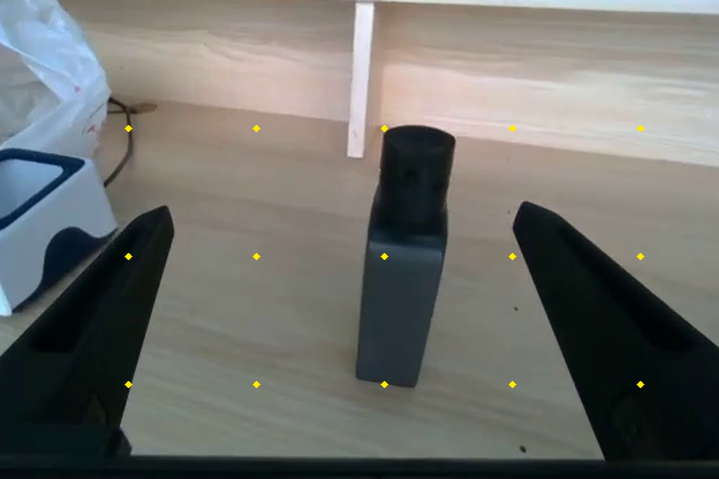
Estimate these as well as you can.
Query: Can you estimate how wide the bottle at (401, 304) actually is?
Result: It's about 34 millimetres across.
